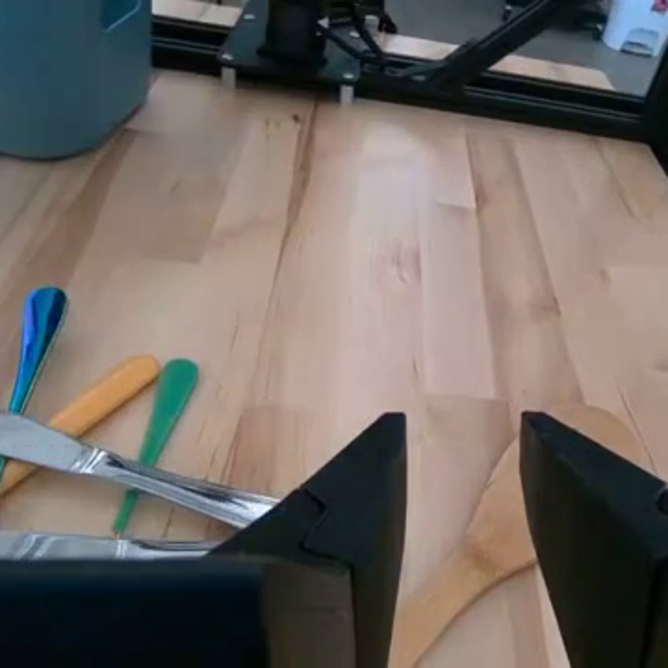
**To crop the cutlery seen at 136,372 out of this picture while leaving the wooden spatula seen at 494,553 in, which edge, left or right, should the crop come from?**
left

**In a horizontally mirrored copy of this shot, the cutlery seen at 136,372 sits on which side of the wooden spatula seen at 494,553, right or left?**
right

